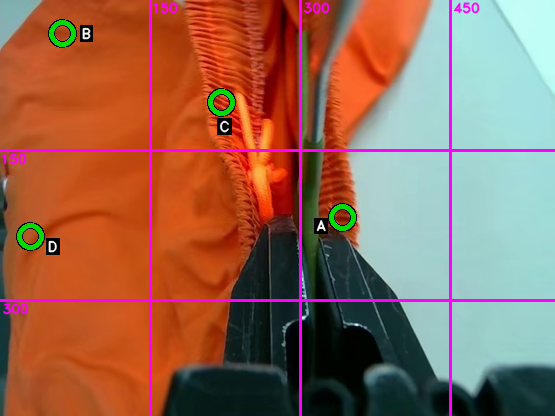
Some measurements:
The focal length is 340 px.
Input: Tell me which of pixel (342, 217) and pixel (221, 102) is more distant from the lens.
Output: pixel (221, 102)
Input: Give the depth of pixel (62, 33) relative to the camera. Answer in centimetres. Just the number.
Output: 21.6
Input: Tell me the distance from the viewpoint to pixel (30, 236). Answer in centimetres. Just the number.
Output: 18.7
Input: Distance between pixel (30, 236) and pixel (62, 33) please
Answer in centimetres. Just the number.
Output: 13.0
